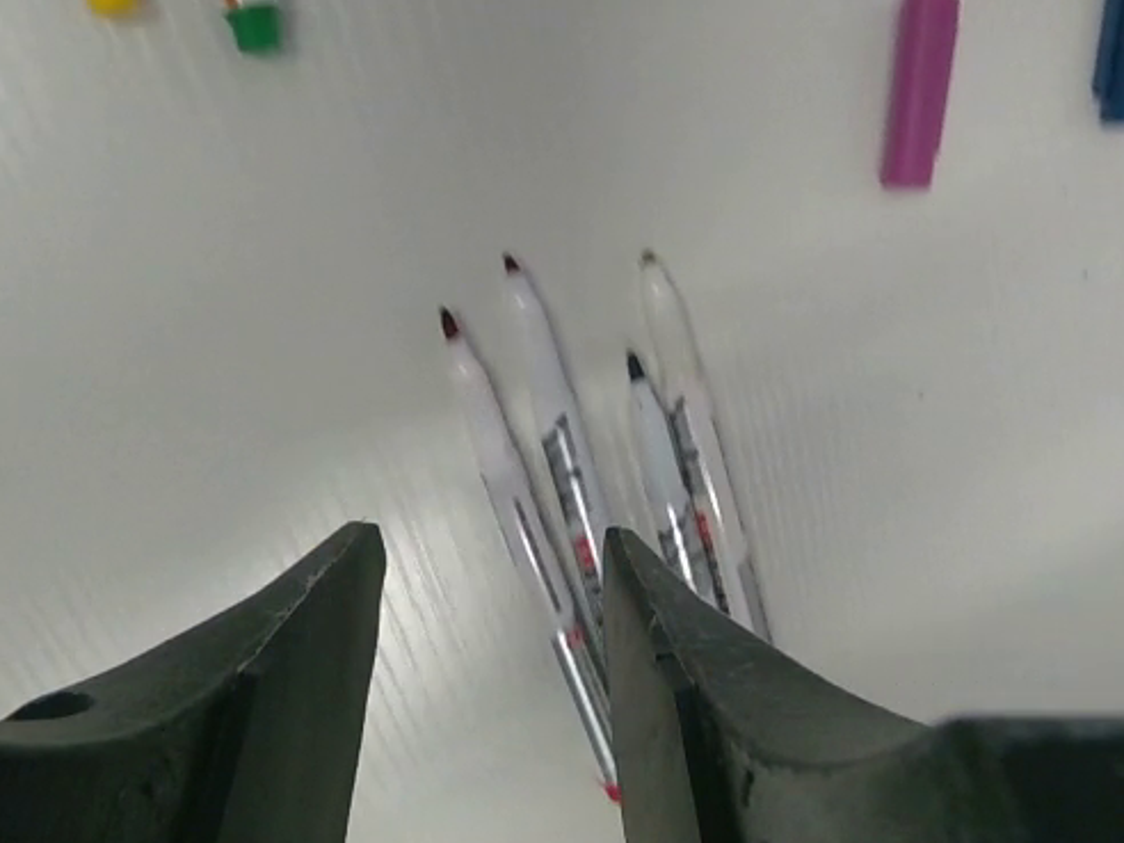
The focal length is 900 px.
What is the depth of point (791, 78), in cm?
19.7
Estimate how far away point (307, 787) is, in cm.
10.6
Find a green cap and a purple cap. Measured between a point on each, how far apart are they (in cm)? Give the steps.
Green cap: at (259, 19), depth ≈ 17.3 cm
Purple cap: at (928, 12), depth ≈ 19.0 cm
Offset across the image ≈ 13.8 cm
Depth offset = 19.0 - 17.3 = 1.7 cm
Total distance = sqrt(offset across the image^2 + depth offset^2) = sqrt(13.8^2 + 1.7^2) = 13.9 cm
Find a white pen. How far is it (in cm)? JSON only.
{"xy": [501, 469], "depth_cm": 20.7}
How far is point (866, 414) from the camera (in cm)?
22.2
